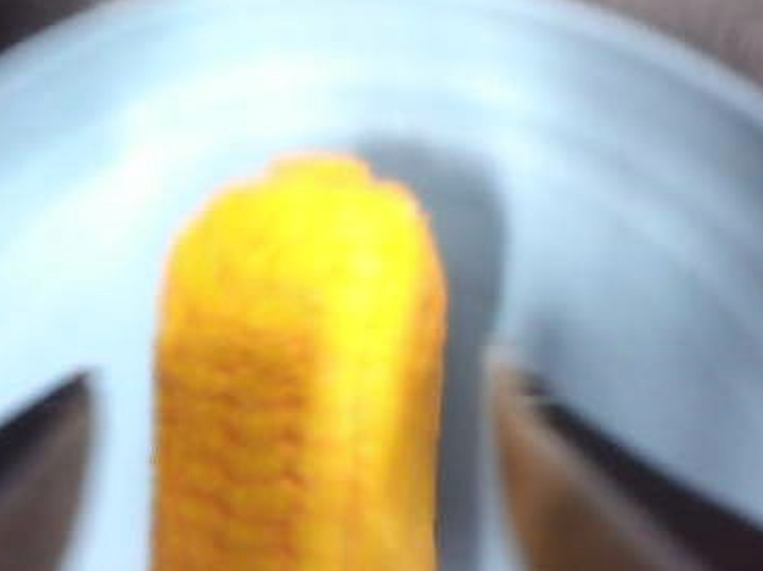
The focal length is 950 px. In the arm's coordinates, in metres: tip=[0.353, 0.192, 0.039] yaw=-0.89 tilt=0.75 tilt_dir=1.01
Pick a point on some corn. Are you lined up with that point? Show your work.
Corn: at (302, 317)
Going straight down, the gripper lands at: (296, 390)
Gap right in the picture ≈ 0.005 m
Gap up in the picture ≈ 0.008 m
Picture right, in the arm's axes = (cos(yaw), sin(yaw)) = (cos(-0.89), sin(-0.89)) = (0.629, -0.777)
Picture up, in the arm's axes = (-sin(yaw), cos(yaw)) = (0.777, 0.629)
Move = gap right · picture right + gap up · picture up = 0.005 · (0.629, -0.777) + 0.008 · (0.777, 0.629) = (0.009, 0.001) m
New position = tip + move = (0.353, 0.192) + (0.009, 0.001) = (0.362, 0.193) m
Distance to move = √(0.009² + 0.001²) = 0.009 m
Lined up (within 0.02 m)? 0.009 < 0.02, so yes
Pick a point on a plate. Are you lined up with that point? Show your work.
Plate: at (705, 274)
Going straight down, the gripper lands at: (296, 390)
Gap right in the picture ≈ 0.058 m
Gap up in the picture ≈ 0.019 m
Picture right, in the arm's axes = (cos(yaw), sin(yaw)) = (cos(-0.89), sin(-0.89)) = (0.629, -0.777)
Picture up, in the arm's axes = (-sin(yaw), cos(yaw)) = (0.777, 0.629)
Move = gap right · picture right + gap up · picture up = 0.058 · (0.629, -0.777) + 0.019 · (0.777, 0.629) = (0.051, -0.033) m
New position = tip + move = (0.353, 0.192) + (0.051, -0.033) = (0.404, 0.159) m
Distance to move = √(0.051² + (-0.033)²) = 0.061 m
Lined up (within 0.02 m)? 0.061 ≥ 0.02, so no
